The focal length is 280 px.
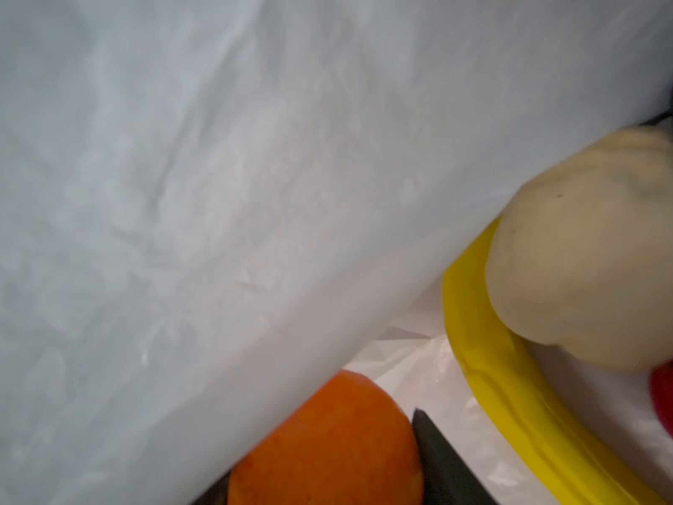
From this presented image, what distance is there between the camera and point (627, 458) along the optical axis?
12.1 centimetres

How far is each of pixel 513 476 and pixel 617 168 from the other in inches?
5.98

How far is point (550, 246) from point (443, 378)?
0.389 ft

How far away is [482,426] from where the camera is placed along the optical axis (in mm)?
163

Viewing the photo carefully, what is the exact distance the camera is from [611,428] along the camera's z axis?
12.5cm

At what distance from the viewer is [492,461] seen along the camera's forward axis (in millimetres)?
158

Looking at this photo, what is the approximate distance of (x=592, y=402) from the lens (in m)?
0.130

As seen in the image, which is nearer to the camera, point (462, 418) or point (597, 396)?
point (597, 396)

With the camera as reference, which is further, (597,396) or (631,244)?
(597,396)

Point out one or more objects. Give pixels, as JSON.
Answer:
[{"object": "orange fruit", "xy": [327, 441]}, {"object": "yellow banana", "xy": [501, 384]}]

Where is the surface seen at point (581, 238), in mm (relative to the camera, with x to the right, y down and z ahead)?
(70, -4, 86)

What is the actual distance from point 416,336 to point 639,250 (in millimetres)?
133

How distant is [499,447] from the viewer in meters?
0.156

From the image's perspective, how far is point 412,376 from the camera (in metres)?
0.196

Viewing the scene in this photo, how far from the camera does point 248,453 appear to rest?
71 millimetres

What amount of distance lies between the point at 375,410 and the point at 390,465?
0.011m

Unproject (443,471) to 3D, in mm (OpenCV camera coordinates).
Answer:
(23, 45, 62)

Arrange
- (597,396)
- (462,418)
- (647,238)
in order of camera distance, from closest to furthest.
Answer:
(647,238) → (597,396) → (462,418)
